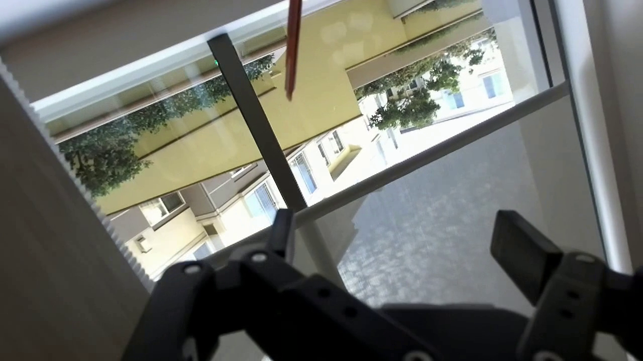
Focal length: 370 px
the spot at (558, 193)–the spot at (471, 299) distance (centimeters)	42
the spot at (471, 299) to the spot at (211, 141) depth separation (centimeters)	17
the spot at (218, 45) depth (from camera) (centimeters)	84
